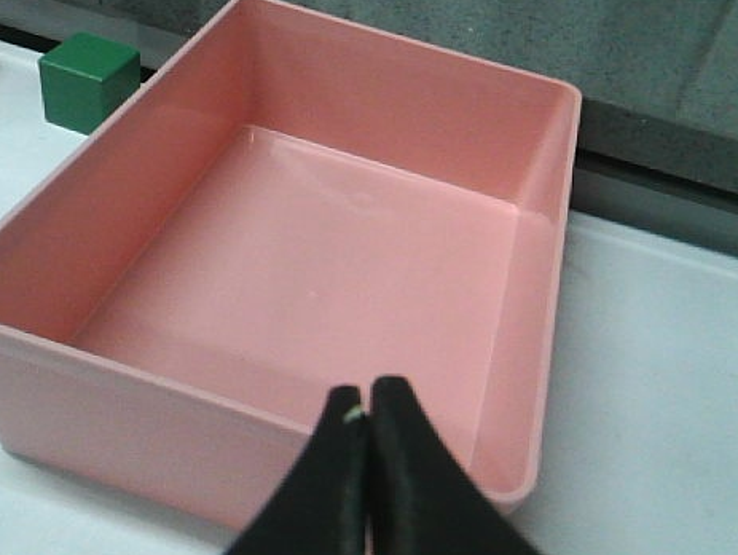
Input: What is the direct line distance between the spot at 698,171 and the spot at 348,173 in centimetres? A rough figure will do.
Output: Looks like 24 centimetres.
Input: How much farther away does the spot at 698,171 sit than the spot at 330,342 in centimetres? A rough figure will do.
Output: It's 8 centimetres deeper.
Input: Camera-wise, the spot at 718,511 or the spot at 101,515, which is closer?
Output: The spot at 101,515 sits closer.
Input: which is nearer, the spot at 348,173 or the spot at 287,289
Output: The spot at 287,289 is in front.
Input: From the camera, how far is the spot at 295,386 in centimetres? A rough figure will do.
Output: Somewhere near 42 centimetres.
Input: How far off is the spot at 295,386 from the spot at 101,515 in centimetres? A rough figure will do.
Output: Roughly 11 centimetres.
